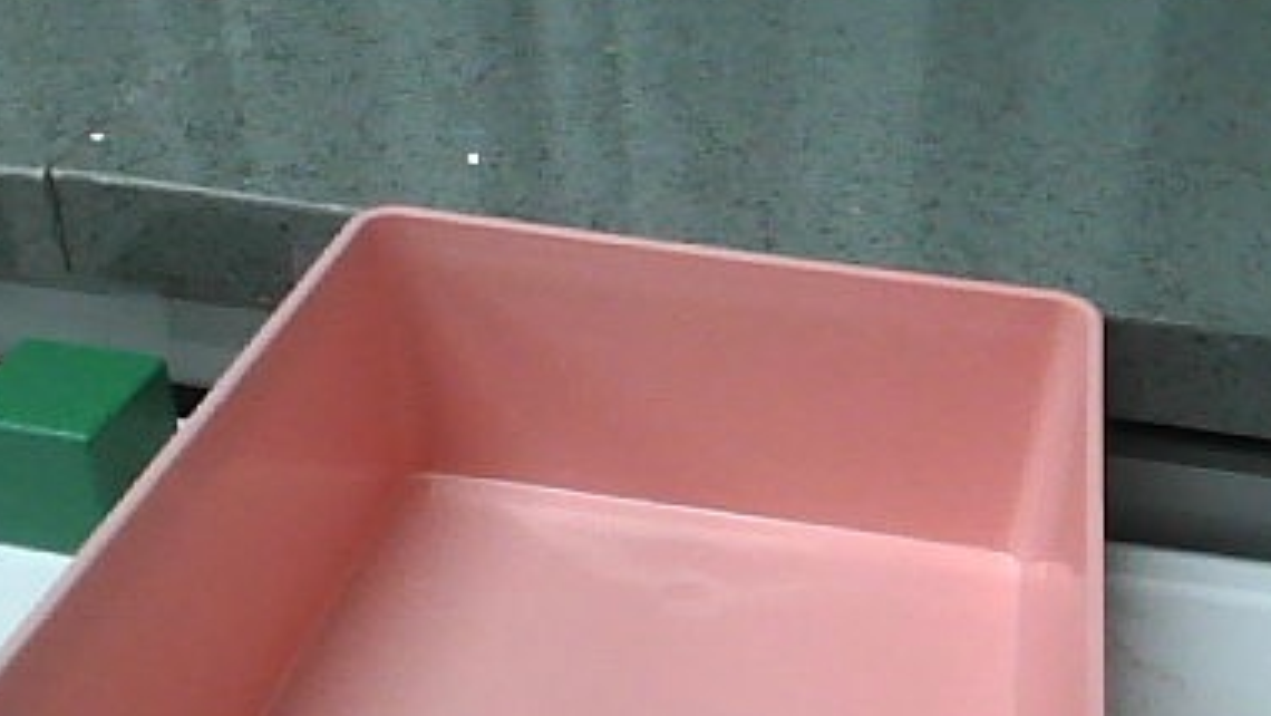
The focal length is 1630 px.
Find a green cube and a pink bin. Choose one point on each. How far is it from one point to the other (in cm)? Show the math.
Green cube: pixel (55, 433), depth ≈ 50.3 cm
Pink bin: pixel (553, 537), depth ≈ 54.5 cm
Difference across the image ≈ 14.8 cm
Depth difference = 54.5 - 50.3 = 4.2 cm
Distance = √(difference across the image² + depth difference²) = √(14.8² + 4.2²) = 15.4 cm
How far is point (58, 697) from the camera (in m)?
0.366
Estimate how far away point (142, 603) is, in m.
0.396
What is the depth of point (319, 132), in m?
0.580
